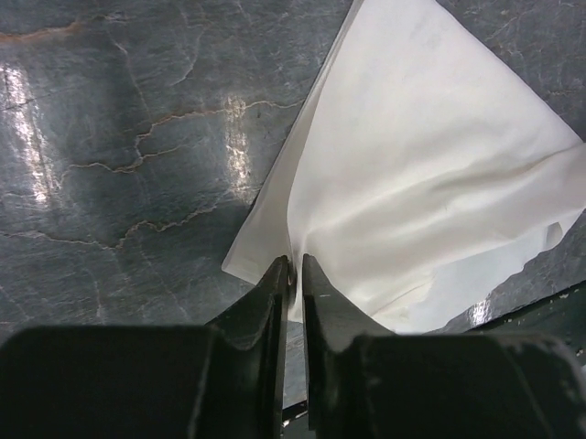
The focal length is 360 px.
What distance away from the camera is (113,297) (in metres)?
0.132

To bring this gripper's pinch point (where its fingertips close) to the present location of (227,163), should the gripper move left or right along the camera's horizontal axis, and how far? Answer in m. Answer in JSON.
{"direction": "left", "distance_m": 0.025}

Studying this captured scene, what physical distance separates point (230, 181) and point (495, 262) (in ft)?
0.632

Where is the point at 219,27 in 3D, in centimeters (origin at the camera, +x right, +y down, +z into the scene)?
(-2.6, -6.4, 11.7)

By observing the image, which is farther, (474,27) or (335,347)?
(474,27)

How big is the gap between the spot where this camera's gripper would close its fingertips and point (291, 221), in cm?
1.9

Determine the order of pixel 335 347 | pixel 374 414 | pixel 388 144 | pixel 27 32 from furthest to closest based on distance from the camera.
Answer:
pixel 388 144 > pixel 27 32 > pixel 335 347 > pixel 374 414

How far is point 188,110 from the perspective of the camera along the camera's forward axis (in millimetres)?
121

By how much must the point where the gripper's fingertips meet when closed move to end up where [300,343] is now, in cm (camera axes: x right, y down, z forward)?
(0.3, 4.4, 3.4)

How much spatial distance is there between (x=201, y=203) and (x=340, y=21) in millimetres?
86

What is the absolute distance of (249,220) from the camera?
0.479 feet

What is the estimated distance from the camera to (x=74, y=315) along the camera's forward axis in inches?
5.02

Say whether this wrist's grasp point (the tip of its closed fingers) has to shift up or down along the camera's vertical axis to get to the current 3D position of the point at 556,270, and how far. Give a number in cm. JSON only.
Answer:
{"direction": "down", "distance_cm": 2.1}

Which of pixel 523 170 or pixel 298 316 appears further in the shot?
pixel 523 170

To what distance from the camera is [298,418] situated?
0.202 metres

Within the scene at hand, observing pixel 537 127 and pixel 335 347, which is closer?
pixel 335 347

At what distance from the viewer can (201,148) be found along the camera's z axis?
0.128m

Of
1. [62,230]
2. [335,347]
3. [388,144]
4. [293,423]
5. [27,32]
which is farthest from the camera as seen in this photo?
[293,423]

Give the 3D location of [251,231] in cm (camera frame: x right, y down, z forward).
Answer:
(-1.9, 0.4, 14.8)

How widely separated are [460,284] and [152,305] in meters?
0.183

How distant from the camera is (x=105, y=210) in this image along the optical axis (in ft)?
0.395

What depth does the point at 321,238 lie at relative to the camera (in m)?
0.165

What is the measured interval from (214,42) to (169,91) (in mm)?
22

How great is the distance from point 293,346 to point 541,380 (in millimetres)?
160

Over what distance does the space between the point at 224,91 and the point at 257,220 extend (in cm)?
5.2

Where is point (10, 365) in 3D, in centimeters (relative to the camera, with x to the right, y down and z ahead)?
(-2.6, 1.3, 3.2)

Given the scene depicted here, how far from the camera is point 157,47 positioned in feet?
0.365
